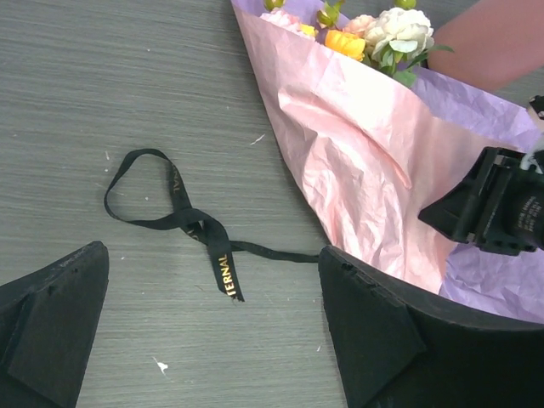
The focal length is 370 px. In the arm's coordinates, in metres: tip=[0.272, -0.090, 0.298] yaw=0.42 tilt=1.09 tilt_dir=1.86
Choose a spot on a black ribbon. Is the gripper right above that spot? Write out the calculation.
Black ribbon: at (187, 218)
Where the gripper would land: (153, 270)
Gap right in the image: about 0.035 m
Gap up in the image: about 0.059 m
Image right, in the arm's axes = (cos(yaw), sin(yaw)) = (cos(0.42), sin(0.42)) = (0.913, 0.408)
Image up, in the arm's axes = (-sin(yaw), cos(yaw)) = (-0.408, 0.913)
Move = gap right * image right + gap up * image up = 0.035 * (0.913, 0.408) + 0.059 * (-0.408, 0.913) = (0.008, 0.068) m
Goal = tip + move = (0.272, -0.090) + (0.008, 0.068) = (0.280, -0.022) m
Distance to move = sqrt(0.008^2 + 0.068^2) = 0.068 m
Lined up (within 0.02 m)? 0.068 >= 0.02, so no
